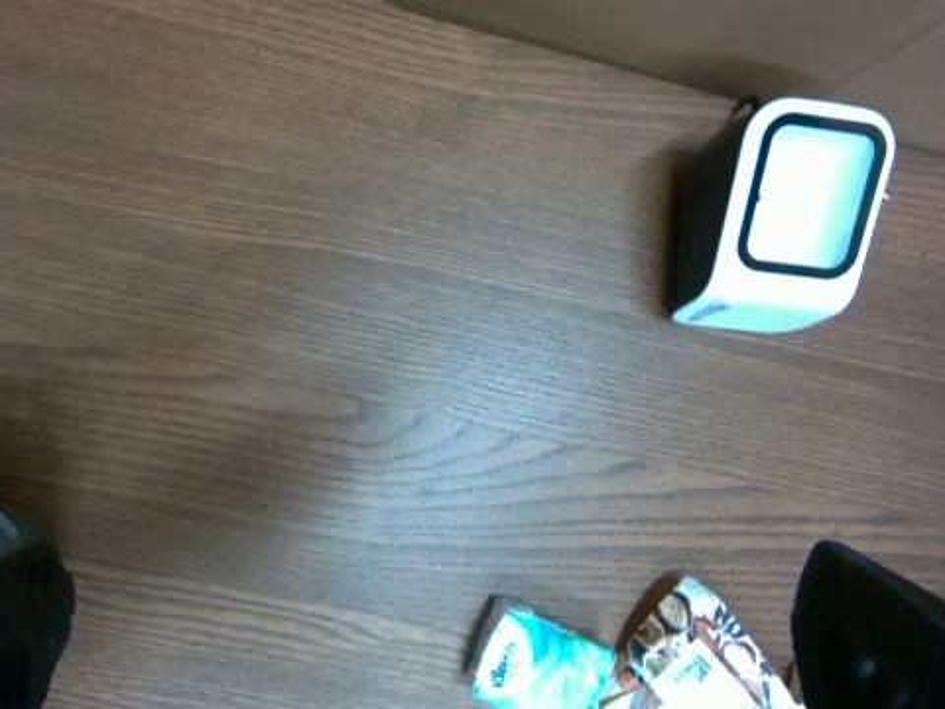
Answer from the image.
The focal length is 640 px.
In the gripper's forward direction, the gap from the tips to the teal packet seen at column 540, row 668 measures 17.6 cm.
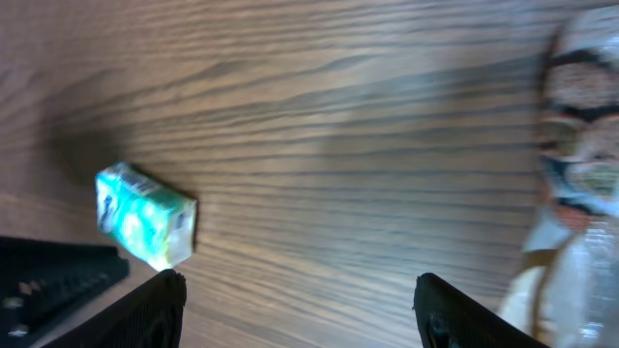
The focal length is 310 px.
In the gripper's forward direction, the gap from the tips to the teal packet seen at column 145, row 213 measures 10.3 cm.
